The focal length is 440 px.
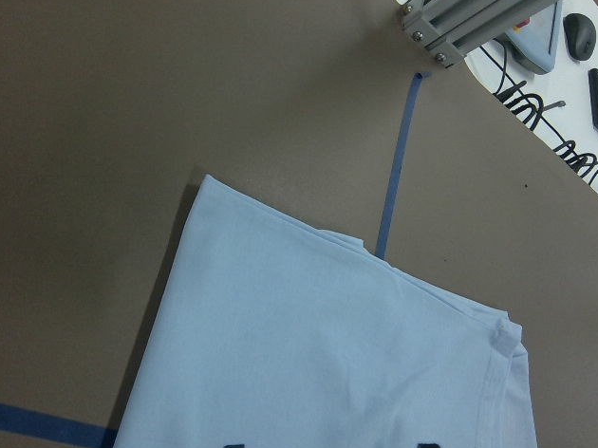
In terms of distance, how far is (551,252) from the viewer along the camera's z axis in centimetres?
48.7

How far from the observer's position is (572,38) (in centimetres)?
88.8

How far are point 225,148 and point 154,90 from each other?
0.174 feet

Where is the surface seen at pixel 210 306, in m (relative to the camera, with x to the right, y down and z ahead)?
(-0.051, 0.047, 0.253)

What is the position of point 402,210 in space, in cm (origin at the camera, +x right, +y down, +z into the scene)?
(8.5, -1.1, 36.3)

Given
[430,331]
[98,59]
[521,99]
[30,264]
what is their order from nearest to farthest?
1. [30,264]
2. [98,59]
3. [430,331]
4. [521,99]

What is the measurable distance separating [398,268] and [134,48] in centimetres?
23.8

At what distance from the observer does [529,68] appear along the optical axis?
0.753 metres

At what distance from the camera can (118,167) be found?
240mm

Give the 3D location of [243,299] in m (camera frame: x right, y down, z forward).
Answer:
(-0.033, 0.045, 0.265)

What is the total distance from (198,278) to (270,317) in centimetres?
5.2

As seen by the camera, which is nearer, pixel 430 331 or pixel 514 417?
pixel 430 331

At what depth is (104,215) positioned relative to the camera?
23.1 centimetres

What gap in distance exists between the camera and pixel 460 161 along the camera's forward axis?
423 millimetres

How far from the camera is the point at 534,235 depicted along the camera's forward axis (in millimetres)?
474

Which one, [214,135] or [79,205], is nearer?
[79,205]

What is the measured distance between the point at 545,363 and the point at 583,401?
8.0 centimetres

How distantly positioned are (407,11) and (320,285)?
27.0cm

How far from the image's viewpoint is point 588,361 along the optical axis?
488 mm

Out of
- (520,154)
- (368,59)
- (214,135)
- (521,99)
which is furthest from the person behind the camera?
(521,99)

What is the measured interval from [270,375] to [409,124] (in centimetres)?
24.6

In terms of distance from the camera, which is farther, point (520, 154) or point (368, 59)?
point (520, 154)

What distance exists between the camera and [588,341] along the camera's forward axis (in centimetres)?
49.8
